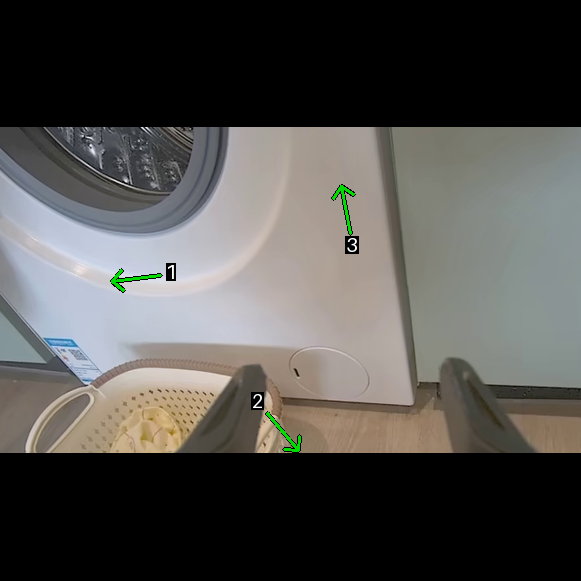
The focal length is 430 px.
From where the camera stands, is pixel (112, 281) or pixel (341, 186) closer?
pixel (341, 186)
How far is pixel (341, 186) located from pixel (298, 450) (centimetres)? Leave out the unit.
38.2
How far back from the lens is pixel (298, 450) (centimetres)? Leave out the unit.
60.0
